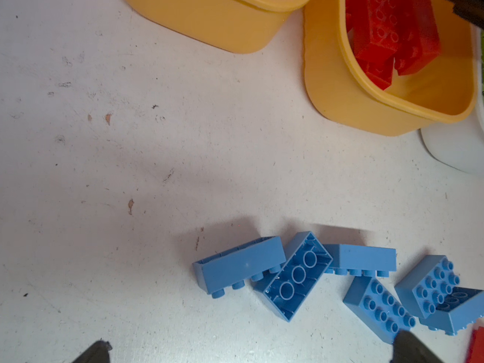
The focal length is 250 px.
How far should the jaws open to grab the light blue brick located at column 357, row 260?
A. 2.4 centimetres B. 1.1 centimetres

A.

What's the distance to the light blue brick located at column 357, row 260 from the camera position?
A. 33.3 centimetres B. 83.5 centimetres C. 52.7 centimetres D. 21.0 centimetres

D.

